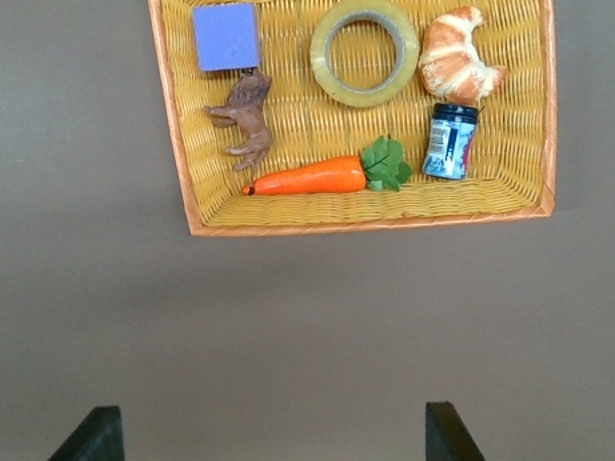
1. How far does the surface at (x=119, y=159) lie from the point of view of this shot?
618 mm.
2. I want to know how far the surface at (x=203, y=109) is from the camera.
570 mm.
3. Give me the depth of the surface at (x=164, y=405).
684 mm.
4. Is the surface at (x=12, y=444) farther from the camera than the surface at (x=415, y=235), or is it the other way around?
The surface at (x=12, y=444).
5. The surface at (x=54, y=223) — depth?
641 mm.
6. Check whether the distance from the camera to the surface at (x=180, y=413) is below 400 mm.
No.
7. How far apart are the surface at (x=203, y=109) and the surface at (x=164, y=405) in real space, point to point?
390 mm.
